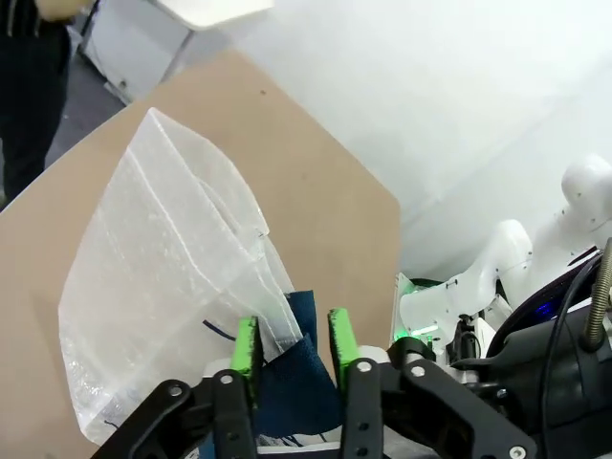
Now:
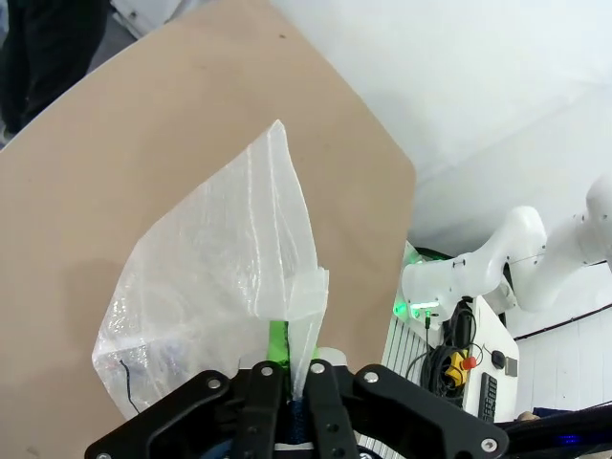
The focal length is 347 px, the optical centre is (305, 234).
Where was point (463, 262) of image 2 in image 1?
[455, 282]
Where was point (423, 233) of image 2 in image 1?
[418, 270]
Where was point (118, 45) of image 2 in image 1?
[108, 112]
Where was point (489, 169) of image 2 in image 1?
[472, 197]
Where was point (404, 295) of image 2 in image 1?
[404, 324]
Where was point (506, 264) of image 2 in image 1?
[497, 278]
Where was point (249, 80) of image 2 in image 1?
[237, 131]
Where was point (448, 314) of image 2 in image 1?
[449, 336]
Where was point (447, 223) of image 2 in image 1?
[440, 256]
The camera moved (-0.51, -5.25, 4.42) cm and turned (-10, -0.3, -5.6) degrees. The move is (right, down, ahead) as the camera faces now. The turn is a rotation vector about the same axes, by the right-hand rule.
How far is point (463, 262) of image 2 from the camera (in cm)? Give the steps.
Match in image 1: (455, 282)
Lens distortion: too large to triangulate
Depth by eye ≈ 78.6 cm
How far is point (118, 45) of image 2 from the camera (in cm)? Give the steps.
Match in image 1: (108, 112)
Lens distortion: too large to triangulate
Depth by eye ≈ 119.0 cm
